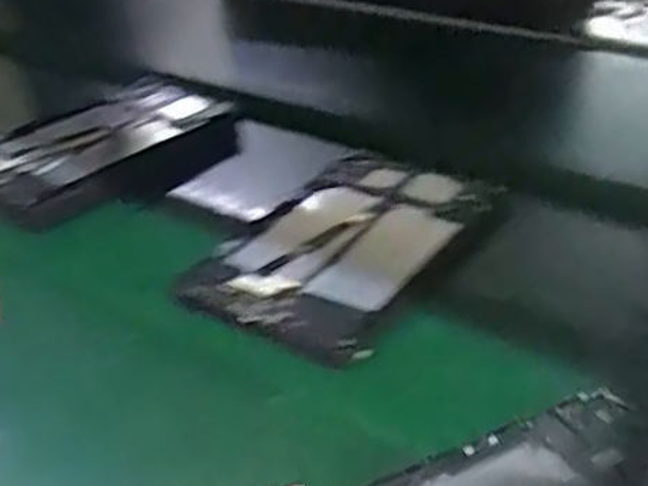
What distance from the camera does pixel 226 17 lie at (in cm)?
130.3

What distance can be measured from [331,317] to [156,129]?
13.87 inches

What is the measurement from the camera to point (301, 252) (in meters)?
0.628

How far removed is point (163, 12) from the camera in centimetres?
131.4

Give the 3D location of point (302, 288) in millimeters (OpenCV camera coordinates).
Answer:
(-15, 32, 579)

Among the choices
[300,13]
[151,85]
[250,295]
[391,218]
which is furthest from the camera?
[300,13]

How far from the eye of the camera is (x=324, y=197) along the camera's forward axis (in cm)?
68.5

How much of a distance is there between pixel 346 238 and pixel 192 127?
257 mm

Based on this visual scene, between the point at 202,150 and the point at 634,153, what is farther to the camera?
the point at 634,153

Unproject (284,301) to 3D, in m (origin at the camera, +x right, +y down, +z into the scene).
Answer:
(-0.027, 0.040, 0.565)

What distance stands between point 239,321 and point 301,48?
74.9cm

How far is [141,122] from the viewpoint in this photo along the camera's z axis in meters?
0.831

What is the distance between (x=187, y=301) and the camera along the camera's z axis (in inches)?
22.96

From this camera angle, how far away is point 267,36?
1.260m

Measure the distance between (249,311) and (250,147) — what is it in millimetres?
298

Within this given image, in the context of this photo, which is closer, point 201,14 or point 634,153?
point 634,153

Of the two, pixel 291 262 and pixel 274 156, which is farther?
pixel 274 156

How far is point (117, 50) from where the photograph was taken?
1.269 m

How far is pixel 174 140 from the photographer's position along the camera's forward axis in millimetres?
799

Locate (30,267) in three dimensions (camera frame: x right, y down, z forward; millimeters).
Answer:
(-226, 19, 648)

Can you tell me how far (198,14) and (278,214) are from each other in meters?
0.738

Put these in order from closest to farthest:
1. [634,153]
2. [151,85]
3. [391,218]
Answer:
[391,218] → [151,85] → [634,153]

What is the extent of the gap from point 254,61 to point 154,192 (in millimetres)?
542
